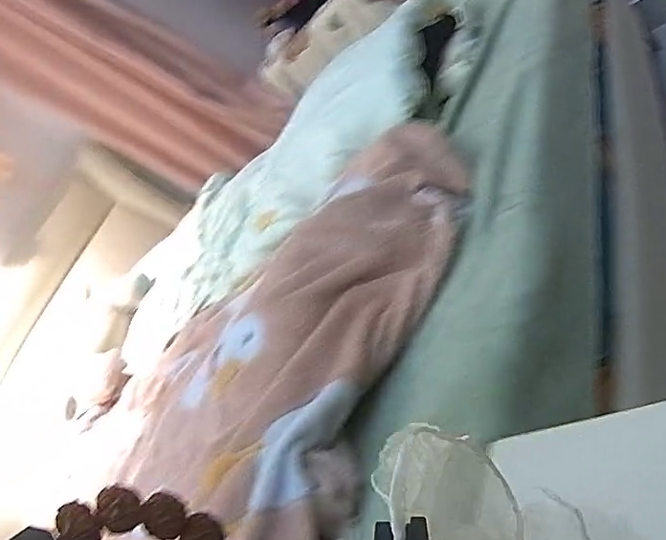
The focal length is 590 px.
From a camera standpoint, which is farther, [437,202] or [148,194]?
[148,194]

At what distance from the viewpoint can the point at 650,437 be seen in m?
0.247

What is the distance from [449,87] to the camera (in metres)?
0.818

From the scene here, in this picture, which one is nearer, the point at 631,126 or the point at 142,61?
the point at 631,126

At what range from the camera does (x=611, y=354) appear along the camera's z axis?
1.685 feet

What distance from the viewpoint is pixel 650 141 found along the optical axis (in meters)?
0.840

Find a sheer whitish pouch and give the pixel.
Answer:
(471, 494)

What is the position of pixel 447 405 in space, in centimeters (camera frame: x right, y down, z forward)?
(8.2, 9.7, 40.9)

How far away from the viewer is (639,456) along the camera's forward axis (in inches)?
9.68

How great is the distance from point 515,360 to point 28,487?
6.507 feet

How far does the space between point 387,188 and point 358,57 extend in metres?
0.441

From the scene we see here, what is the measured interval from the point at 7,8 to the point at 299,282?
207.3cm

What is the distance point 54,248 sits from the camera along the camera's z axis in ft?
7.573

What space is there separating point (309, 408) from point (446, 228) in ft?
0.715

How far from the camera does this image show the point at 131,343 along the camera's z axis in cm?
149.1

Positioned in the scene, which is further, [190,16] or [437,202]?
[190,16]

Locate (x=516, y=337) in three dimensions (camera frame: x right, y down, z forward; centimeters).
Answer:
(13.5, 4.8, 42.0)

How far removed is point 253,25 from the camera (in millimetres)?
2301
